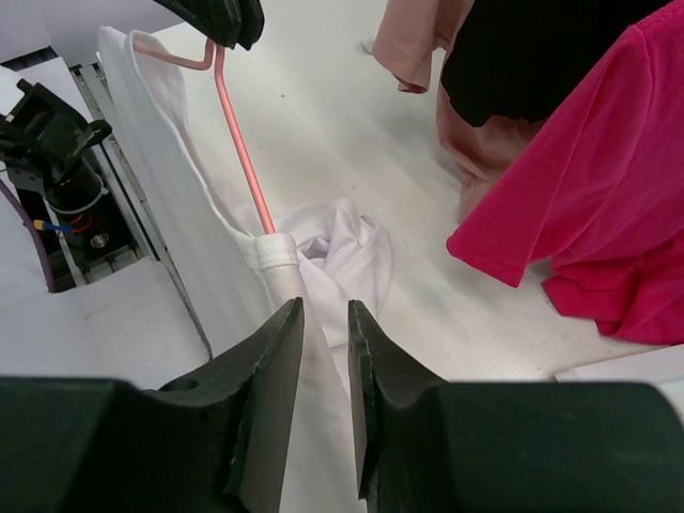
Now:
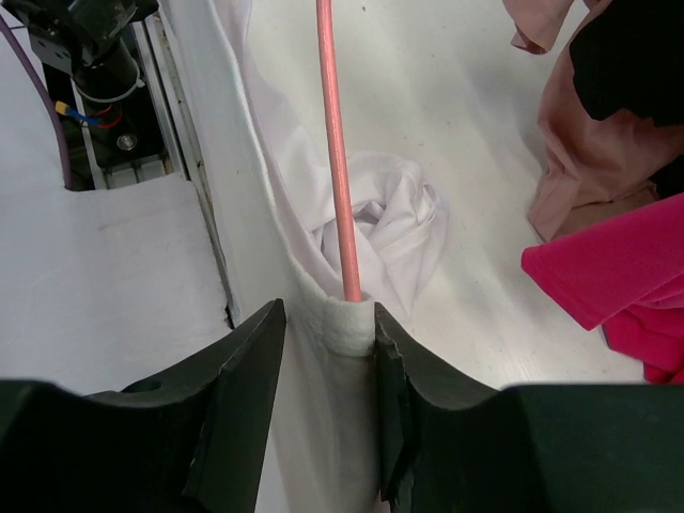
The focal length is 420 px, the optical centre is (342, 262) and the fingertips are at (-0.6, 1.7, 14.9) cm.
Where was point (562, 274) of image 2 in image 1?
[476, 243]
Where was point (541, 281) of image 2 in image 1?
[466, 258]
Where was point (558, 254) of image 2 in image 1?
[469, 229]
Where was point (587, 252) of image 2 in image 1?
[486, 219]
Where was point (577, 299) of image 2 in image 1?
[495, 262]
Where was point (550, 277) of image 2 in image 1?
[470, 250]
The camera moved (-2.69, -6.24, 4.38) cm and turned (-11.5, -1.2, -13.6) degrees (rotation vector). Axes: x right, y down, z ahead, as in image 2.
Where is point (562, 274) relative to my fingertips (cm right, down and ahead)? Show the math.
Match in image 1: (476, 243)
Lens distortion: small
With the camera's turn undone = (476, 243) rotated by (11.5, 1.2, 13.6) degrees = (500, 192)
Parallax in y = 192 - 274 = -82 px
Pixels from centre = 192 - 262 = -70 px
Depth = (focal length × move down - pixels from centre × move ahead) / parallax = (420 × (-6.24) - (-70) × 4.38) / (-82) = (-2620.8 - (-306.6)) / (-82) = -2314.2 / (-82) = 28.2 cm
Right of the camera = (x - centre x) × depth / focal length = (562 - 342) × 28.2 / 420 = 14.8 cm
Down from the camera = (y - centre y) × depth / focal length = (274 - 262) × 28.2 / 420 = 0.8 cm
From the fingertips = (right, down, depth) - fingertips = (14.8, 0.8, 28.2) - (-0.6, 1.7, 14.9) = (15.4, -0.9, 13.3) cm
Would the fingertips close on that exact spot? no
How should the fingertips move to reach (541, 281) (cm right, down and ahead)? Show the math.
Match in image 1: (466, 258)
Lens distortion: small
With the camera's turn undone = (466, 258) rotated by (11.5, 1.2, 13.6) degrees = (485, 204)
Parallax in y = 204 - 281 = -77 px
Pixels from centre = 204 - 262 = -58 px
Depth = (focal length × move down - pixels from centre × move ahead) / parallax = (420 × (-6.24) - (-58) × 4.38) / (-77) = (-2620.8 - (-254.04)) / (-77) = -2366.76 / (-77) = 30.7 cm
Right of the camera = (x - centre x) × depth / focal length = (541 - 342) × 30.7 / 420 = 14.5 cm
Down from the camera = (y - centre y) × depth / focal length = (281 - 262) × 30.7 / 420 = 1.4 cm
From the fingertips = (right, down, depth) - fingertips = (14.5, 1.4, 30.7) - (-0.6, 1.7, 14.9) = (15.1, -0.3, 15.8) cm
Would the fingertips close on that exact spot? no
